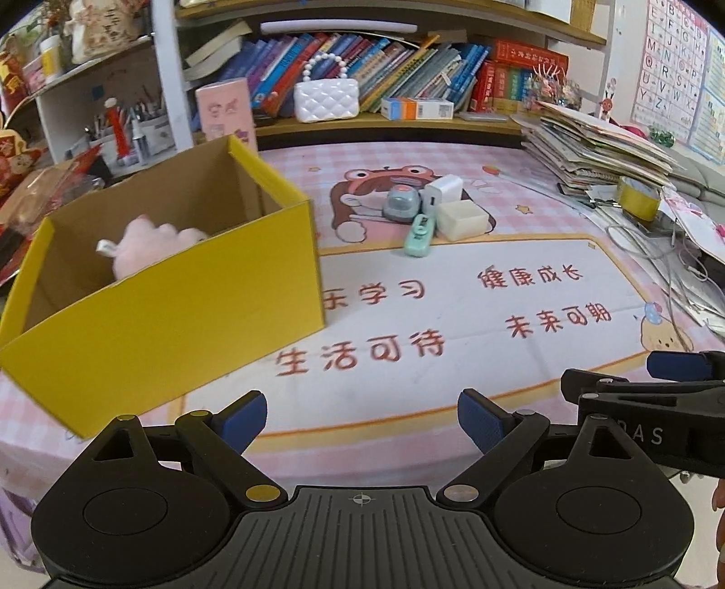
Quick one: point (264, 231) or point (92, 215), which is farther out from the camera?
A) point (264, 231)
B) point (92, 215)
B)
how far is point (264, 231) from point (150, 170) in real life
A) 0.058 m
B) 0.223 m
C) 0.114 m
D) 0.030 m
B)
Determine the distance from point (473, 450) to point (519, 145).
A) 0.702 m
B) 1.491 m
C) 3.167 m
D) 0.331 m
A)
